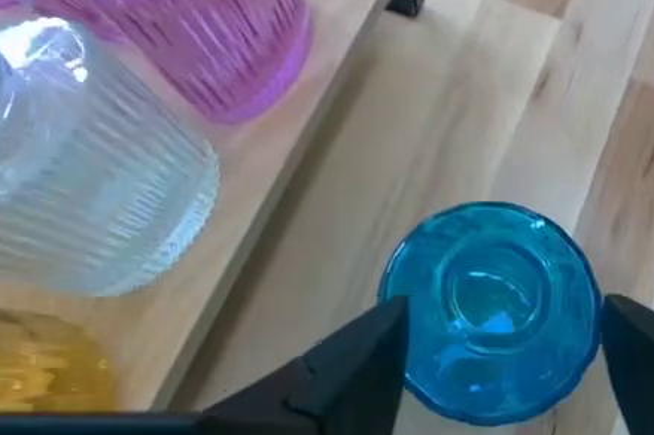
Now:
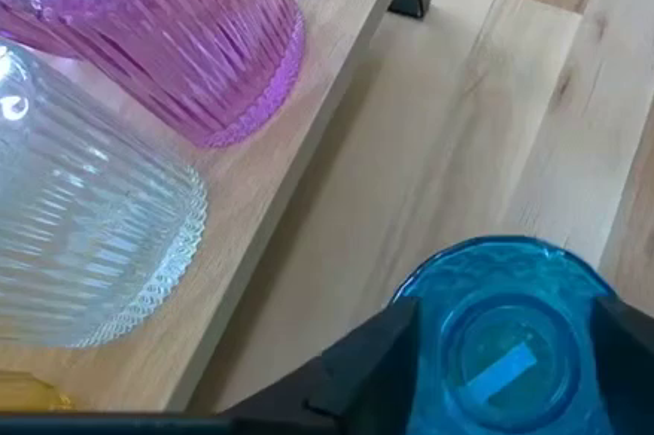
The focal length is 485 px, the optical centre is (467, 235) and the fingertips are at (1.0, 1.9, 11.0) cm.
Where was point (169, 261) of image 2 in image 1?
[186, 221]
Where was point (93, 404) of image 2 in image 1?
[114, 345]
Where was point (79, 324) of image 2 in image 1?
[107, 271]
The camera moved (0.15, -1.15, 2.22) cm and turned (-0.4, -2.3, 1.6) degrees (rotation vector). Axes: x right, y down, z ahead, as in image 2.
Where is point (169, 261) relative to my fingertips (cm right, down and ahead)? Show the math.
In image 1: (186, 221)
Lens distortion: small
Without the rotation = (186, 221) rotated by (0.4, 2.3, -1.6) degrees = (211, 225)
Parallax in x = 211 - 169 = 42 px
Pixels from centre = 211 - 467 = -256 px
Depth = (focal length · move right - pixels from centre · move ahead) / parallax = (485 · 0.15 - (-256) · 2.22) / 42 = (72.75 - (-568.32)) / 42 = 641.07 / 42 = 15.3 cm
Right of the camera = (x - centre x) · depth / focal length = (169 - 467) · 15.3 / 485 = -9.4 cm
Down from the camera = (y - centre y) · depth / focal length = (261 - 235) · 15.3 / 485 = 0.8 cm
Offset = (right, down, depth) - fingertips = (-9.4, 0.8, 15.3) - (1.0, 1.9, 11.0) = (-10.4, -1.1, 4.3) cm
Is that point where the fingertips would close? no
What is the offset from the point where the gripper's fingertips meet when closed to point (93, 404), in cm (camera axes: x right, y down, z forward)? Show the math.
In image 1: (114, 345)
Lens distortion: small
Without the rotation = (114, 345) rotated by (0.4, 2.3, -1.6) degrees = (147, 348)
Parallax in y = 348 - 404 = -56 px
Pixels from centre = 348 - 235 = 113 px
Depth = (focal length · move down - pixels from centre · move ahead) / parallax = (485 · (-1.15) - 113 · 2.22) / (-56) = (-557.75 - 250.86) / (-56) = -808.61 / (-56) = 14.4 cm
Right of the camera ≈ -11.3 cm
Down from the camera ≈ 5.1 cm
Offset = (right, down, depth) - fingertips = (-11.3, 5.1, 14.4) - (1.0, 1.9, 11.0) = (-12.3, 3.2, 3.4) cm
Is that point where the fingertips would close? no
